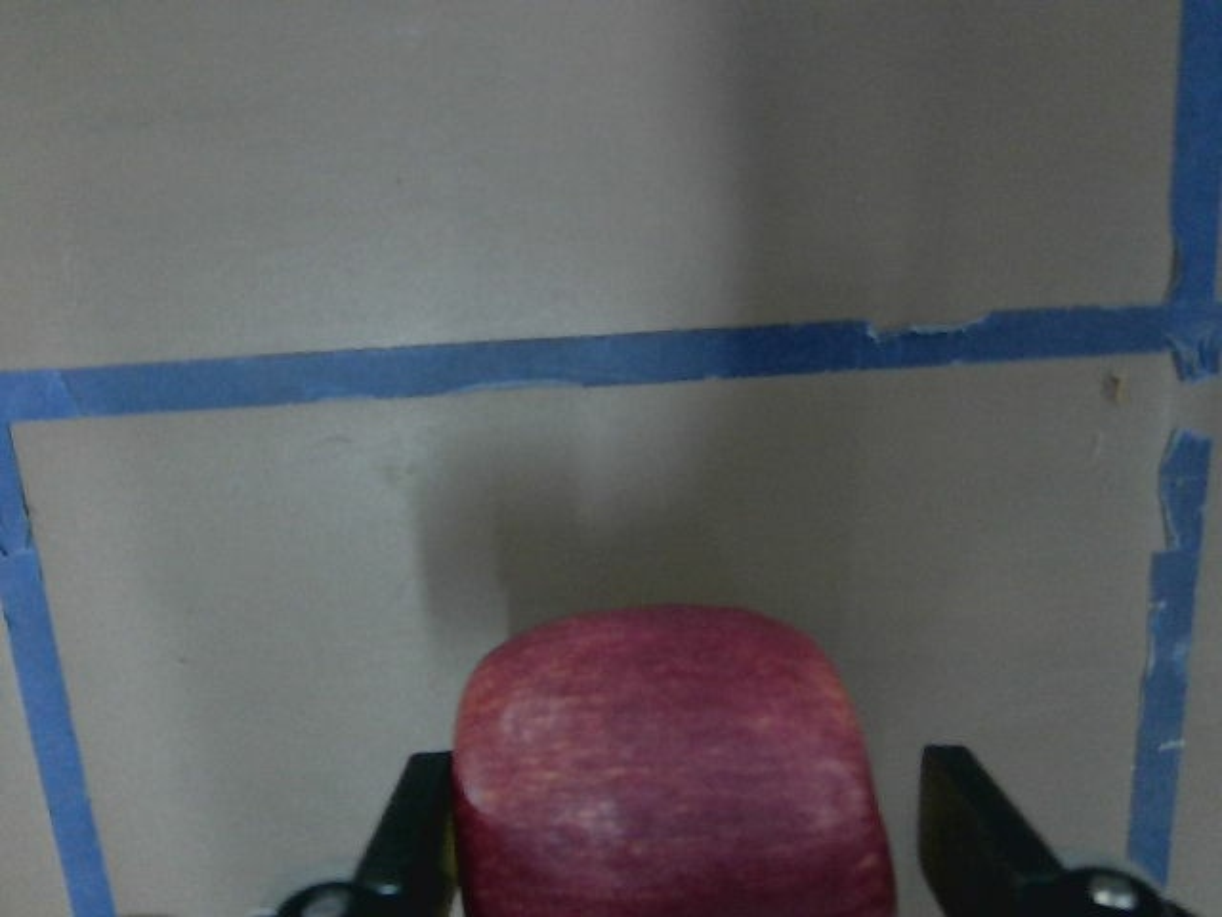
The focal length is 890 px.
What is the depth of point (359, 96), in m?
0.164
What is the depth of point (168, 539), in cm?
18.4
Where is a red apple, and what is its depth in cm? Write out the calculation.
Pixel: (659, 763)
Edge pixels: (453, 761), (865, 761)
Size in the image = 865 - 453 = 412 px
Real size ~ 6.2 cm
Depth = focal length * real size / size in the image = 890 * 6.2 / 412 = 13.4 cm
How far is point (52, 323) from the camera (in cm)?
17.4
